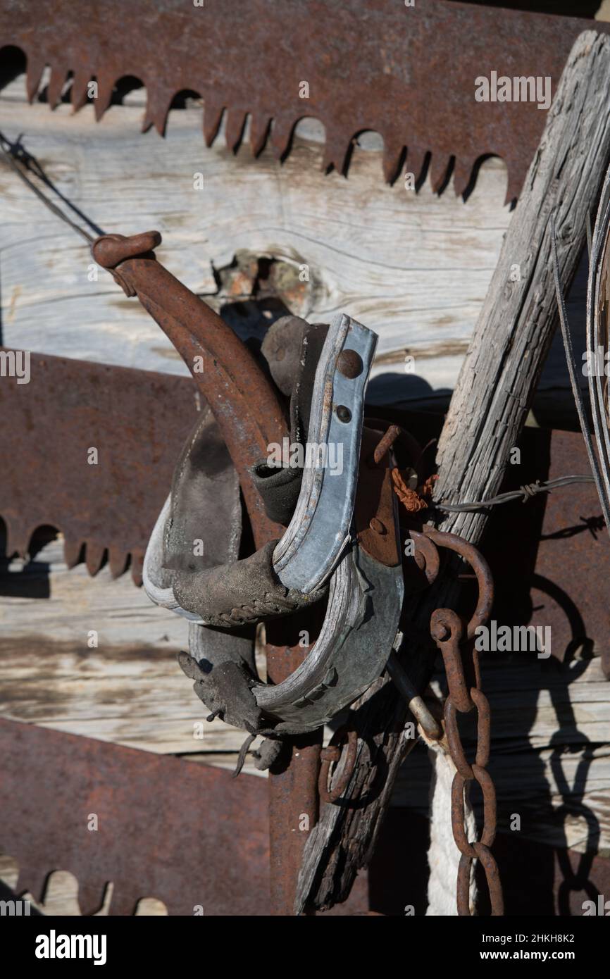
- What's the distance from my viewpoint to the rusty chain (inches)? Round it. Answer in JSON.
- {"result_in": 35}
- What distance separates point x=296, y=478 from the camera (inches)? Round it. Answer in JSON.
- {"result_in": 33}
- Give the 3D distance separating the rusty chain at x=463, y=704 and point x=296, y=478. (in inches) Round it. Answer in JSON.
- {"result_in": 7}
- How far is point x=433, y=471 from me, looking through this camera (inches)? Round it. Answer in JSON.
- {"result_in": 39}
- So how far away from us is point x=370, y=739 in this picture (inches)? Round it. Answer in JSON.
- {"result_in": 38}
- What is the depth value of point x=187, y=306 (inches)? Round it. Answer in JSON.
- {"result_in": 36}
